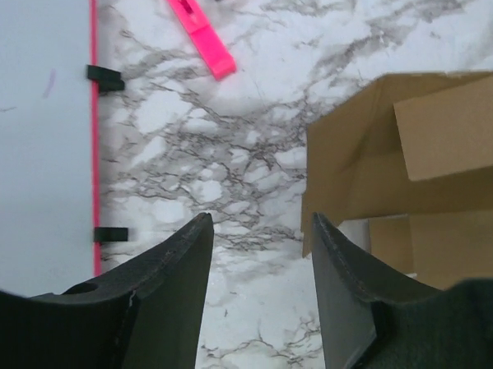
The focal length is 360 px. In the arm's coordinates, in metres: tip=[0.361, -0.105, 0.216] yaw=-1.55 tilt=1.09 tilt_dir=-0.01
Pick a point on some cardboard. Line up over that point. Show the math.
Cardboard: at (481, 153)
Spot straight below the gripper: (258, 239)
Offset right in the image ≈ 0.118 m
Offset up in the image ≈ 0.038 m
Image right, in the arm's axes = (cos(yaw), sin(yaw)) = (cos(-1.55), sin(-1.55)) = (0.021, -1.000)
Image up, in the arm's axes = (-sin(yaw), cos(yaw)) = (1.000, 0.021)
Move = offset right × image right + offset up × image up = 0.118 × (0.021, -1.000) + 0.038 × (1.000, 0.021) = (0.040, -0.117) m
New position = tip + move = (0.361, -0.105) + (0.040, -0.117) = (0.401, -0.222) m
Distance to move = √(0.040² + (-0.117)²) = 0.124 m
Already lined up (within 0.02 m)? 0.124 ≥ 0.02, so no
